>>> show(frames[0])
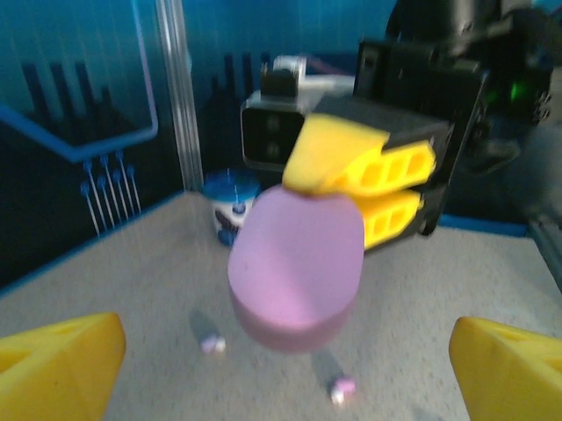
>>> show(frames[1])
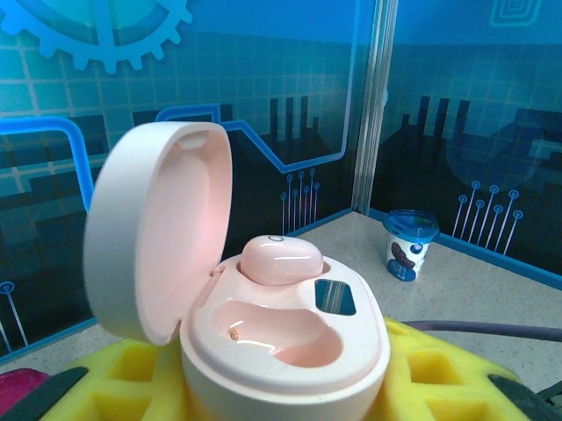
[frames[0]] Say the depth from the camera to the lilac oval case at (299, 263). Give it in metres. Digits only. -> 0.100
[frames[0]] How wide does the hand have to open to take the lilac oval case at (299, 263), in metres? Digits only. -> 0.038
